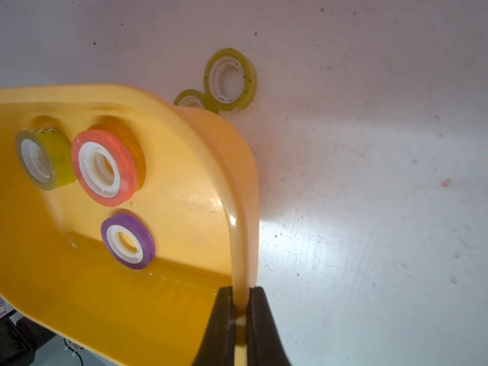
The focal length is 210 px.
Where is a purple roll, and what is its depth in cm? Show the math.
Position in the image: (145, 246)
Opposite edges: (106, 219), (150, 262)
Apparent span = √((150 - 106)² + (262 - 219)²) = 62 px
Actual span ≈ 5.4 cm
Depth = focal length × actual span / apparent span = 210 × 5.4 / 62 = 18.3 cm
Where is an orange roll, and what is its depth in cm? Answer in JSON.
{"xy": [130, 165], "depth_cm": 15.3}
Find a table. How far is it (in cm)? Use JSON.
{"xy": [406, 189], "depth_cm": 16.8}
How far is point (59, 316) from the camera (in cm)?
17.4
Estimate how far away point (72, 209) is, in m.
0.209
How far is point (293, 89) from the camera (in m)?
0.183
